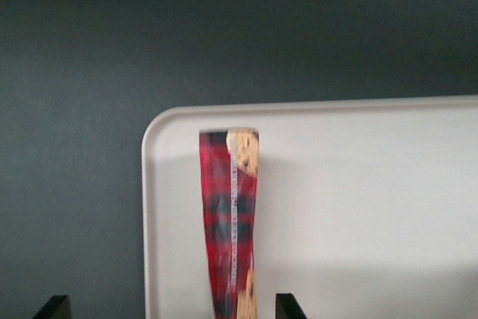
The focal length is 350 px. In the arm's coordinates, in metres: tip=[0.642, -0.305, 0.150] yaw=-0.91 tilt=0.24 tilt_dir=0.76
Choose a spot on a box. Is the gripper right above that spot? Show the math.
Box: at (231, 251)
Where the gripper would land: (186, 256)
Gap right in the picture ≈ 0.032 m
Gap up in the picture ≈ 0.014 m
Picture right, in the arm's axes = (cos(yaw), sin(yaw)) = (cos(-0.91), sin(-0.91)) = (0.614, -0.790)
Picture up, in the arm's axes = (-sin(yaw), cos(yaw)) = (0.790, 0.614)
Move = gap right × picture right + gap up × picture up = 0.032 × (0.614, -0.790) + 0.014 × (0.790, 0.614) = (0.031, -0.017) m
Goal = tip + move = (0.642, -0.305) + (0.031, -0.017) = (0.673, -0.322) m
Distance to move = √(0.031² + (-0.017)²) = 0.035 m
Lined up (within 0.02 m)? 0.035 ≥ 0.02, so no
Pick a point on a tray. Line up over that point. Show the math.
Tray: at (355, 233)
Where the gripper would land: (186, 256)
Gap right in the picture ≈ 0.147 m
Gap up in the picture ≈ 0.018 m
Picture right, in the arm's axes = (cos(yaw), sin(yaw)) = (cos(-0.91), sin(-0.91)) = (0.614, -0.790)
Picture up, in the arm's axes = (-sin(yaw), cos(yaw)) = (0.790, 0.614)
Move = gap right × picture right + gap up × picture up = 0.147 × (0.614, -0.790) + 0.018 × (0.790, 0.614) = (0.104, -0.105) m
Goal = tip + move = (0.642, -0.305) + (0.104, -0.105) = (0.746, -0.410) m
Distance to move = √(0.104² + (-0.105)²) = 0.148 m
Already lined up (within 0.02 m)? 0.148 ≥ 0.02, so no
